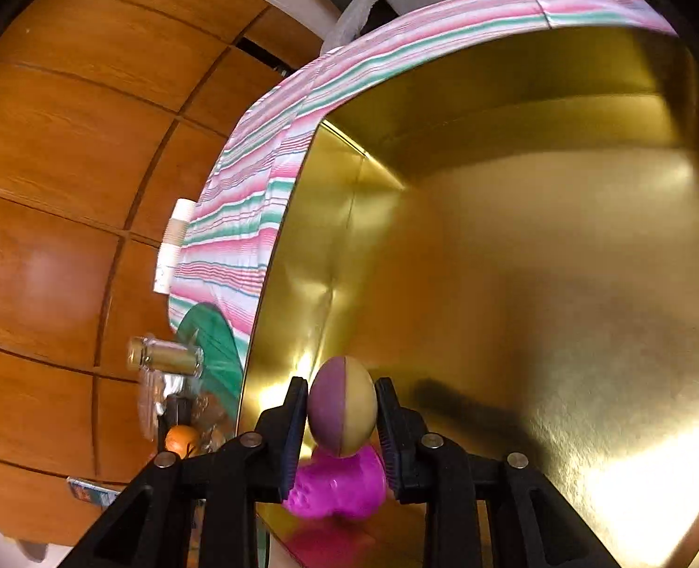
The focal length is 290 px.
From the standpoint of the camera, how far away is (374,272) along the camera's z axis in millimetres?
187

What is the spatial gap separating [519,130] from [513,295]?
10.4 centimetres

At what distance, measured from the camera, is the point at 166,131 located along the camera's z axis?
0.633 m

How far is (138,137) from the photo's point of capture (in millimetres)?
574

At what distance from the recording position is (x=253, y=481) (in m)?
0.060

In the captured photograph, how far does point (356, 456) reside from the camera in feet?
0.435

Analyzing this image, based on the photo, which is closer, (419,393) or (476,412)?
(476,412)

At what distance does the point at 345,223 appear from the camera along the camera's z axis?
218 mm

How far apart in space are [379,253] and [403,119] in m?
0.104

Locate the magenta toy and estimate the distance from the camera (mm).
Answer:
[336,489], 115 mm

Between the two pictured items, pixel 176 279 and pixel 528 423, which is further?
pixel 176 279

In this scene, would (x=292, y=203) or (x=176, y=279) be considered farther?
(x=176, y=279)

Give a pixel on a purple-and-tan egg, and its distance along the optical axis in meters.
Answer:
[342, 415], 0.088 meters

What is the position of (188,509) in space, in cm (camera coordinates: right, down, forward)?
(-4.5, 6.2, 5.3)

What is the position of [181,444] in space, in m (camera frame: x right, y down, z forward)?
(-0.213, 0.199, 0.277)

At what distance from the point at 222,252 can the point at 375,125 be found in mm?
294

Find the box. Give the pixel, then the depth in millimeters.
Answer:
[551,286], 109 millimeters

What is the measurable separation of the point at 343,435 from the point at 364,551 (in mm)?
89

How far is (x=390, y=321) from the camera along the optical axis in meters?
0.167

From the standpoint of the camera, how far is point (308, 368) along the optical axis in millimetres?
196
